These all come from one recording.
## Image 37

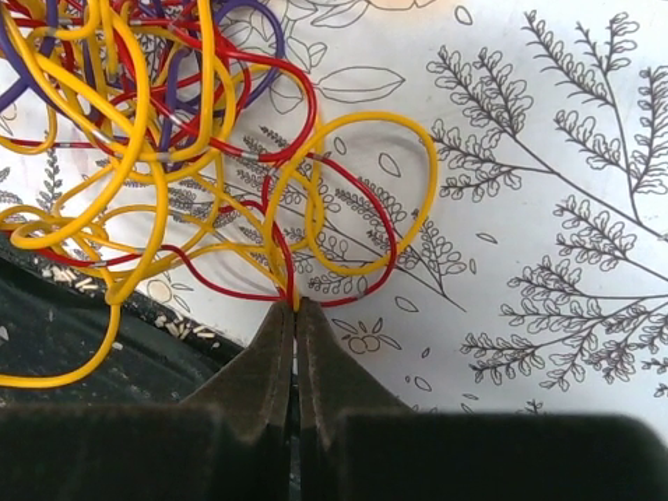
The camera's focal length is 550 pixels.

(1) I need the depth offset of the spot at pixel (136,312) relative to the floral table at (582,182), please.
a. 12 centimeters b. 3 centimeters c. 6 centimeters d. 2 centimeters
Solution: c
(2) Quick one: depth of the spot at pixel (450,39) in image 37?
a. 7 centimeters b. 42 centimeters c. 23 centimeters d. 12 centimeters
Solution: d
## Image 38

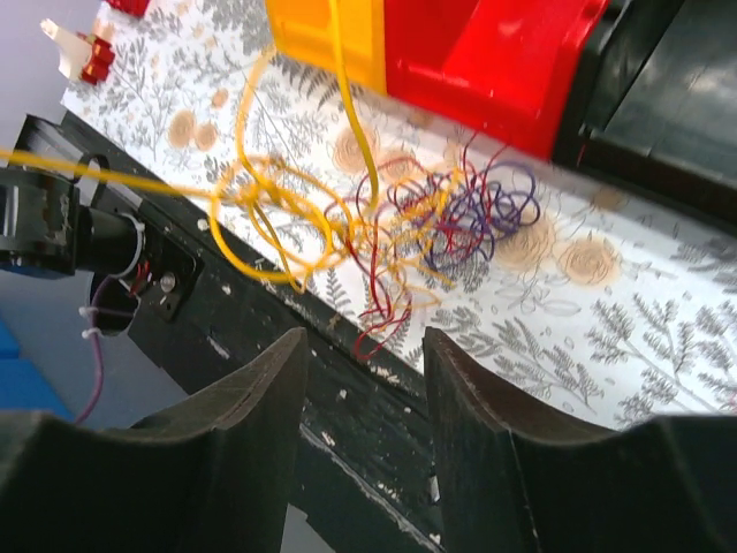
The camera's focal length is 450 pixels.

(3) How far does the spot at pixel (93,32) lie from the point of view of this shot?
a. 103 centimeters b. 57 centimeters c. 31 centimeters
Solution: b
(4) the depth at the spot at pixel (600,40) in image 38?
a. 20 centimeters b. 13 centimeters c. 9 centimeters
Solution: a
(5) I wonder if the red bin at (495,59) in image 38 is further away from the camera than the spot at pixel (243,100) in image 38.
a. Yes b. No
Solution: b
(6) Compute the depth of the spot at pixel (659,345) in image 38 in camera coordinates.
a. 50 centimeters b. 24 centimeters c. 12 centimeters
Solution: b
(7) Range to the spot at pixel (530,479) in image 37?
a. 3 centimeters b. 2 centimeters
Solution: a
